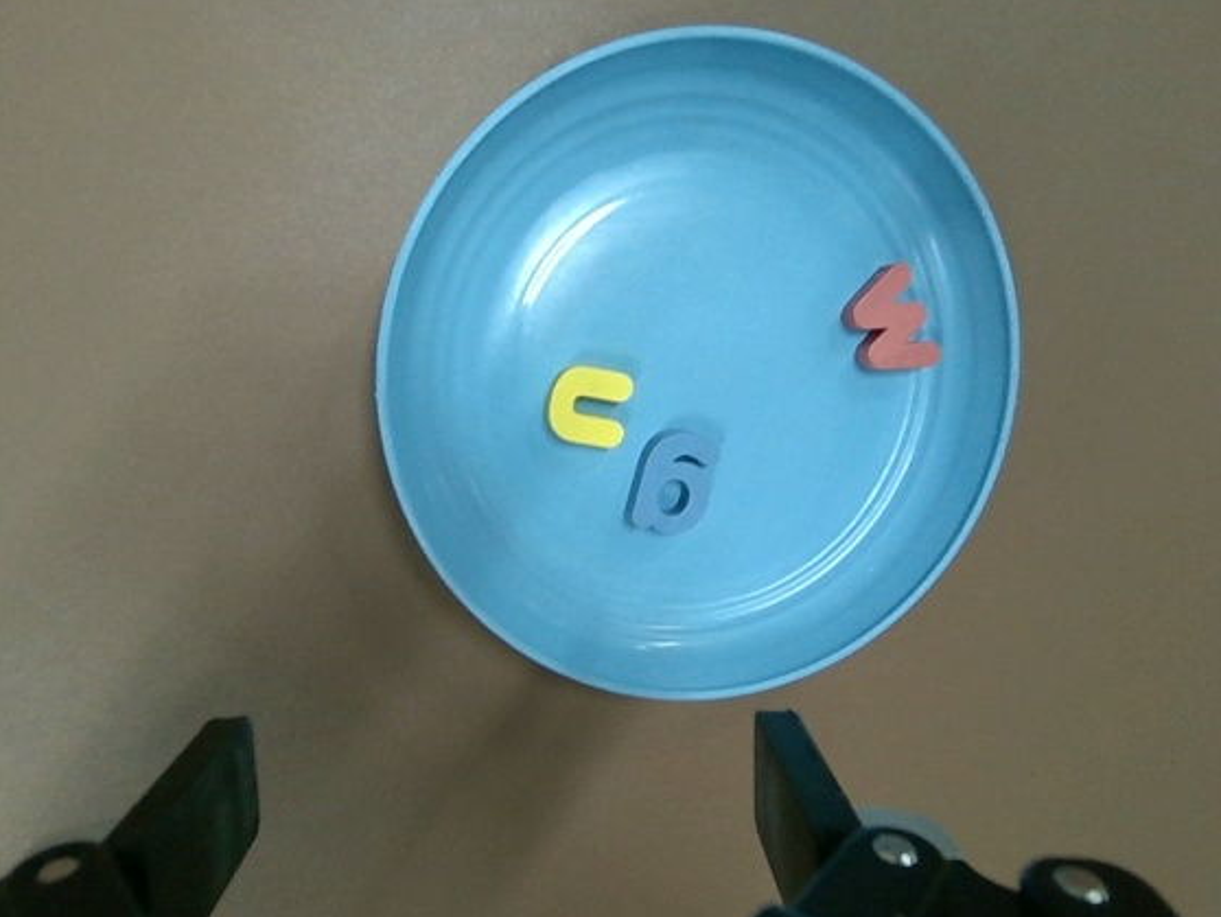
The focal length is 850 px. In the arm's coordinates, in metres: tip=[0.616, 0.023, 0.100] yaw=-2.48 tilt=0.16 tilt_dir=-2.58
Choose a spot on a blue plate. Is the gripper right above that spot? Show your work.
Blue plate: pixel (672, 217)
Going straight down, the gripper lands at: (477, 589)
Gap right in the image ≈ 0.063 m
Gap up in the image ≈ 0.107 m
Image right, in the arm's axes = (cos(yaw), sin(yaw)) = (cos(-2.48), sin(-2.48)) = (-0.789, -0.614)
Image up, in the arm's axes = (-sin(yaw), cos(yaw)) = (0.614, -0.789)
Move = gap right · image right + gap up · image up = 0.063 · (-0.789, -0.614) + 0.107 · (0.614, -0.789) = (0.016, -0.123) m
New position = tip + move = (0.616, 0.023) + (0.016, -0.123) = (0.632, -0.100) m
Distance to move = √(0.016² + (-0.123)²) = 0.124 m
Lined up (within 0.02 m)? 0.124 ≥ 0.02, so no
